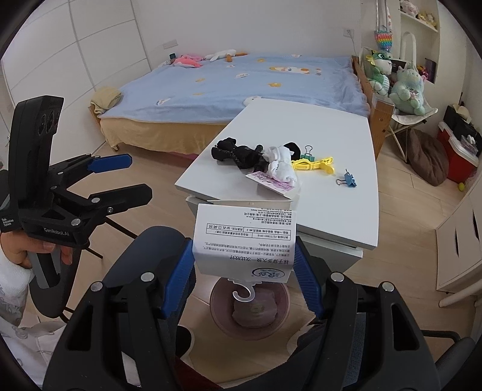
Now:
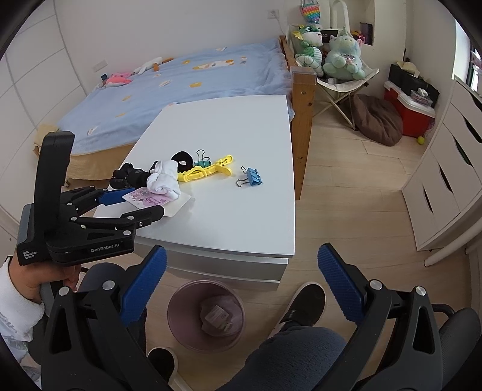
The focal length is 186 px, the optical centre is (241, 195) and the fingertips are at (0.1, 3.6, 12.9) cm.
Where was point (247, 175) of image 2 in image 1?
[344, 177]
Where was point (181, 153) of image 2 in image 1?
[291, 144]
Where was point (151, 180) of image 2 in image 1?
[274, 167]
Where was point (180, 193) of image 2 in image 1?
[296, 182]
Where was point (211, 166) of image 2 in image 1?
[317, 162]
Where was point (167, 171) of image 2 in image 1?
[286, 160]
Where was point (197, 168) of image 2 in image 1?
[305, 160]
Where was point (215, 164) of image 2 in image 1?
[320, 161]
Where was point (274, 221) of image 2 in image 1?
[364, 218]
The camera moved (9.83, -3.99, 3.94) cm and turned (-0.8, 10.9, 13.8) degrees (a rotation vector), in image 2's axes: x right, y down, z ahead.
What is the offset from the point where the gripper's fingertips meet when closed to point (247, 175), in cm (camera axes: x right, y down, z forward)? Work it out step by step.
In image 1: (344, 177)
Lens distortion: too large to triangulate
Depth by eye ≈ 26.1 cm
Right of the camera = (x - centre x) * depth / focal length = (247 - 241) * 26.1 / 186 = 0.8 cm
Down from the camera = (y - centre y) * depth / focal length = (175 - 195) * 26.1 / 186 = -2.8 cm
From the fingertips = (right, down, depth) - fingertips = (0.8, -2.8, 26.1) - (0.1, 3.6, 12.9) = (0.7, -6.4, 13.2) cm
If I closed now, would that point be between the fingertips? no
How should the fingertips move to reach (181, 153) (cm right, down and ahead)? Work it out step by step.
In image 1: (291, 144)
Lens distortion: too large to triangulate
Depth by eye ≈ 27.3 cm
Right of the camera ≈ -9.2 cm
Down from the camera ≈ -6.5 cm
From the fingertips = (right, down, depth) - fingertips = (-9.2, -6.5, 27.3) - (0.1, 3.6, 12.9) = (-9.3, -10.1, 14.4) cm
If I closed now, would that point be between the fingertips? no
